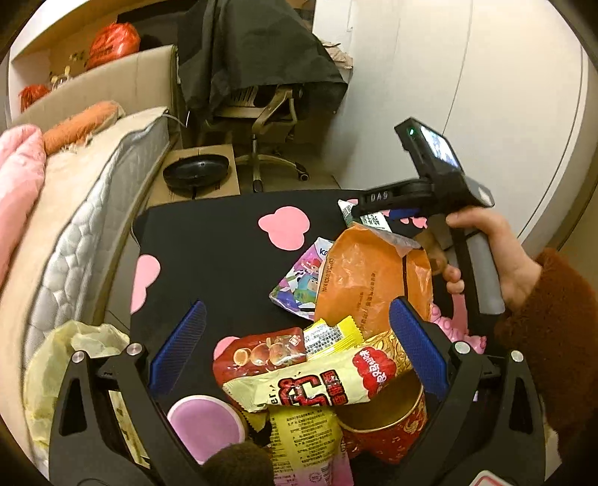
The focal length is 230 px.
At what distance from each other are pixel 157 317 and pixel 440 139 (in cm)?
38.2

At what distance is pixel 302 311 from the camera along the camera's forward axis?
0.22 metres

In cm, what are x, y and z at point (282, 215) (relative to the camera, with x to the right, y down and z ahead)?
(-2.1, -3.4, 34.5)

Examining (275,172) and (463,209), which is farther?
(275,172)

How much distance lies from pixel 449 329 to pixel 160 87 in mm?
1314

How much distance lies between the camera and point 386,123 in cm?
83.2

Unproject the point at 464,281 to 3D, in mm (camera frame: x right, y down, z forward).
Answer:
(161, 41, 174)

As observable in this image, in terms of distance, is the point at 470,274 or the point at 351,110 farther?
the point at 351,110

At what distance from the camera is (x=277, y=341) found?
17.8cm

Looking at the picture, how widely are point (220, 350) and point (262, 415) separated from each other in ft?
0.27

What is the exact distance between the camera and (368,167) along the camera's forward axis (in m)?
1.04

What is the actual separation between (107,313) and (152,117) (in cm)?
74.8

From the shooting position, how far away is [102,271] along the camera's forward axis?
380 millimetres

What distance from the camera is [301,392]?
116 mm

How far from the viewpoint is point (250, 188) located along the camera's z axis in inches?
46.31

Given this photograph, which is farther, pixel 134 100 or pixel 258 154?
pixel 258 154

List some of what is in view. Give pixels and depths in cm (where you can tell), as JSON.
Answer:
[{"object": "mattress", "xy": [85, 224]}, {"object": "orange bag", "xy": [370, 277], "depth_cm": 20.2}]

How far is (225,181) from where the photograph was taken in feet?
2.48
